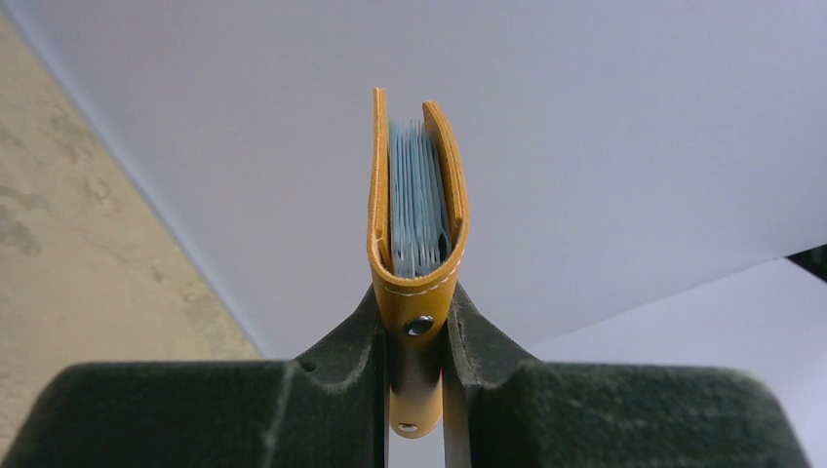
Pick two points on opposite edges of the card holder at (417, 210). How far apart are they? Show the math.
True size ≈ 1.9 cm
Opposite edges: (369, 262), (458, 266)
Apparent size = sqrt((458 - 369)^2 + (266 - 262)^2) = 89 px
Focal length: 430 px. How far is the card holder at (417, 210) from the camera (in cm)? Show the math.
Depth = focal length * true size / apparent size = 430 * 1.9 / 89 = 9.2 cm
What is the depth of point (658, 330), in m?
0.744
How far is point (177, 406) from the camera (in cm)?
3.2
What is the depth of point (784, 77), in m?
0.618
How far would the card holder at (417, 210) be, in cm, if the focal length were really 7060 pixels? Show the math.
Depth = focal length * true size / apparent size = 7060 * 1.9 / 89 = 150.7 cm
